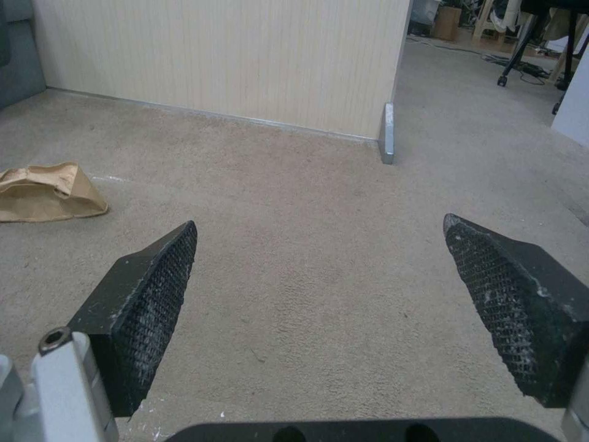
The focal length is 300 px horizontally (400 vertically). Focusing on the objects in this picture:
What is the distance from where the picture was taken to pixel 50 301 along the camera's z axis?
48.5 cm

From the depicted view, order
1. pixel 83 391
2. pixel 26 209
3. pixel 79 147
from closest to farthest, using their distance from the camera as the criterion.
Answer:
pixel 83 391 → pixel 26 209 → pixel 79 147

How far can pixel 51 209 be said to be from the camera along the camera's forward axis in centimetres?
61.4

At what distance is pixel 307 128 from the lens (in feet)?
3.590

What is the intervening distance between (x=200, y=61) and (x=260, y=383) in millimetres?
885

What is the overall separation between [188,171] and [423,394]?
669mm

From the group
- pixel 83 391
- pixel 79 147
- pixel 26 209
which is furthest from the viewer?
pixel 79 147

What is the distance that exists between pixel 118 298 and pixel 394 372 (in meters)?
0.460

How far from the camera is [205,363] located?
44.1 cm

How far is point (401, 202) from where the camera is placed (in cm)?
81.2

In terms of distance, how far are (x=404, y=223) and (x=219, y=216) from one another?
0.450 meters

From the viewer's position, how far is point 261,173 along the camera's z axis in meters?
0.843

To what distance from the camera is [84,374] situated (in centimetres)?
6.5

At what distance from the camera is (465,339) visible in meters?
0.522

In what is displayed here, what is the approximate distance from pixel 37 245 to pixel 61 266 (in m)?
0.078

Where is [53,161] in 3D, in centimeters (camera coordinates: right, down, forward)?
(-62.4, -11.7, 76.3)

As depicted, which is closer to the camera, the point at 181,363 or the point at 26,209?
the point at 181,363

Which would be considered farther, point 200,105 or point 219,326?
point 200,105

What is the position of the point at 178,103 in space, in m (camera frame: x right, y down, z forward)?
(-0.431, -0.328, 1.097)

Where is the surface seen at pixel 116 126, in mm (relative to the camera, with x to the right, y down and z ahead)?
(-564, -226, 936)

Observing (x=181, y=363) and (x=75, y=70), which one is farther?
(x=75, y=70)

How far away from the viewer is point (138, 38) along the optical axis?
1013mm

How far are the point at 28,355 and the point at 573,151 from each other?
1803 millimetres
